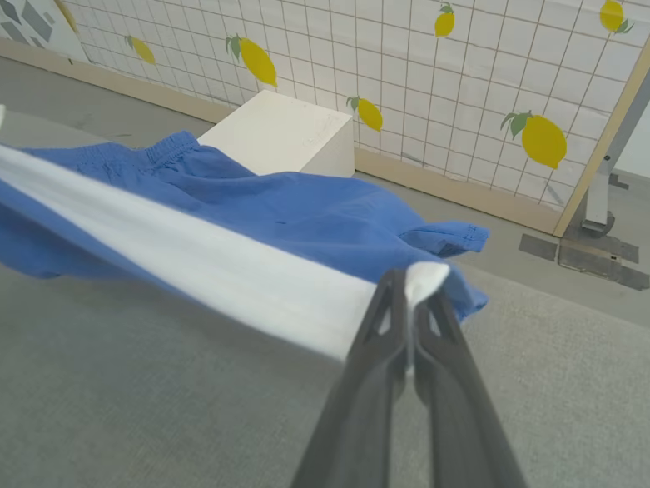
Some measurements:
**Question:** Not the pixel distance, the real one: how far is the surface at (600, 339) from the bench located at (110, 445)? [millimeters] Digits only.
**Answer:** 310

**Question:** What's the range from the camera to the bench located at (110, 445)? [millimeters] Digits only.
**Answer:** 238

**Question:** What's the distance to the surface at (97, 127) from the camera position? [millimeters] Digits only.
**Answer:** 1130

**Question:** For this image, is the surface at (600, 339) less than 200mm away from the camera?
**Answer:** No.

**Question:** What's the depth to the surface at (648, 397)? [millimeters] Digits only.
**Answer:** 227

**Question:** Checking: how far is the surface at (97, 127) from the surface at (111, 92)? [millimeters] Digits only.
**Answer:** 170

